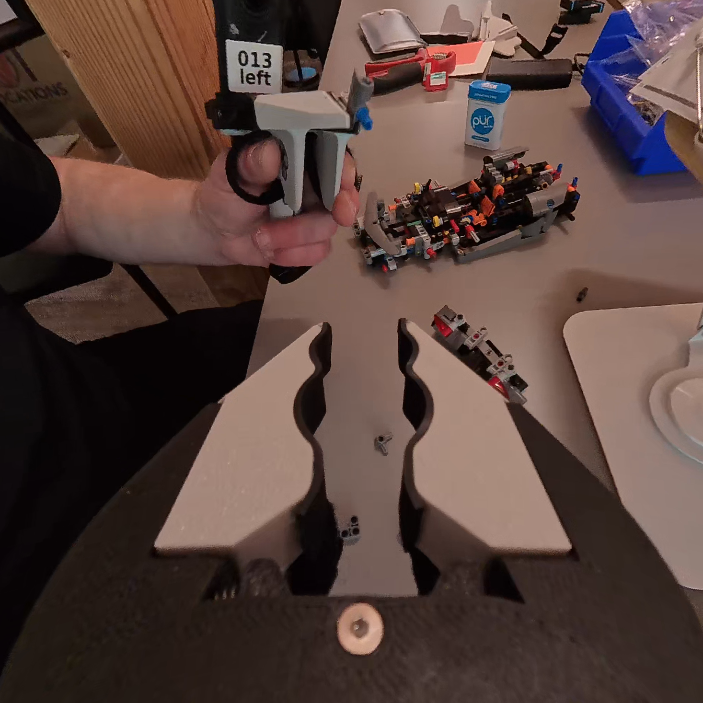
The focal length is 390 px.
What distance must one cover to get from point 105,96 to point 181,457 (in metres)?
0.712

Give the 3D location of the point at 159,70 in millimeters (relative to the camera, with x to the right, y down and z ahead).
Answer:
(-260, -381, 551)

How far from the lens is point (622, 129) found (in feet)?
1.502

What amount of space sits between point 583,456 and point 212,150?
669mm

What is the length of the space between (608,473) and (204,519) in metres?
0.309

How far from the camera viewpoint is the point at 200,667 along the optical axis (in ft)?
0.149

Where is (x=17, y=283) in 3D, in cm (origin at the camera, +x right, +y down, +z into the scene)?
(-38.8, -7.7, 46.9)

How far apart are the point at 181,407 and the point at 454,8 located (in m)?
0.853

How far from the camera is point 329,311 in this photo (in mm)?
411

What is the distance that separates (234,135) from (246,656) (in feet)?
0.963

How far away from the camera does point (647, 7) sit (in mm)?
450

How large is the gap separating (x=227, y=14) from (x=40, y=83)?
2774mm

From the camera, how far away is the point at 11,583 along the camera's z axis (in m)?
0.244

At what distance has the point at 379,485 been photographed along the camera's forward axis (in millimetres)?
298

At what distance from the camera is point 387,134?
60.4 cm

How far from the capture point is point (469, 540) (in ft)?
0.207

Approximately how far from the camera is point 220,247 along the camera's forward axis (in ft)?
1.100

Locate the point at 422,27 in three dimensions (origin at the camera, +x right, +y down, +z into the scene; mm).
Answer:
(158, -696, 851)
